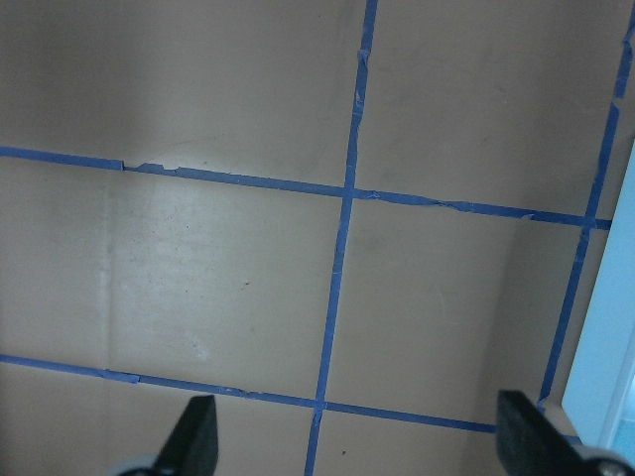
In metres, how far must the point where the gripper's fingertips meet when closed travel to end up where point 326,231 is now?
0.320

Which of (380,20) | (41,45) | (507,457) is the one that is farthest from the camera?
(41,45)

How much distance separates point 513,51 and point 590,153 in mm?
122

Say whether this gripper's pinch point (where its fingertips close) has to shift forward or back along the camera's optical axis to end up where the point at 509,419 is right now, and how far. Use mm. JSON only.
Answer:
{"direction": "back", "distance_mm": 26}

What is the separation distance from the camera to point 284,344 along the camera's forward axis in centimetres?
50.4

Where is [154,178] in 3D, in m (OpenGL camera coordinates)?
(-0.170, 0.061, -0.476)

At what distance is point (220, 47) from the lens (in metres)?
0.443

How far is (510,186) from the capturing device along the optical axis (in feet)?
1.480

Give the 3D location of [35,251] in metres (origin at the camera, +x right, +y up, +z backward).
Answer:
(-0.310, -0.015, -0.503)

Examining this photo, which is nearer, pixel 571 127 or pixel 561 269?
pixel 571 127

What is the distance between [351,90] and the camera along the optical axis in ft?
1.452

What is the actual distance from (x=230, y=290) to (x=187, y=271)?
0.051m

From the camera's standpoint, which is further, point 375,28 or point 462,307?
point 462,307

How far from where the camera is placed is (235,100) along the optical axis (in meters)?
0.452

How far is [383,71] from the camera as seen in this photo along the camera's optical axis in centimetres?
43.7

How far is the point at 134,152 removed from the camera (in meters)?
0.471

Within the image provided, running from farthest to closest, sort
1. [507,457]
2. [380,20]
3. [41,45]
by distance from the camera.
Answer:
[41,45] → [380,20] → [507,457]

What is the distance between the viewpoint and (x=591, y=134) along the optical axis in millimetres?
435

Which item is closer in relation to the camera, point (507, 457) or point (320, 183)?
point (507, 457)

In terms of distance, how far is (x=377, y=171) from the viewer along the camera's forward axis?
1.500ft

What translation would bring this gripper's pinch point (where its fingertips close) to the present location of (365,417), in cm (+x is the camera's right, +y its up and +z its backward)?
(4.0, -14.4, -35.6)

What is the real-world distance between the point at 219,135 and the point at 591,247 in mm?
387

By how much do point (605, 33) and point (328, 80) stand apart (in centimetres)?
25.4

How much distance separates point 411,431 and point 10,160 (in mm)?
523

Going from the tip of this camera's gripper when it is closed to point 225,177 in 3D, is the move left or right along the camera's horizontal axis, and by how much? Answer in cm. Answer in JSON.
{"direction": "left", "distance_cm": 10.7}

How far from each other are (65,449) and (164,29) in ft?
1.629

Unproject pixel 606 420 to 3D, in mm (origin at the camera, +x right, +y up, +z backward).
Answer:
(255, -163, -407)
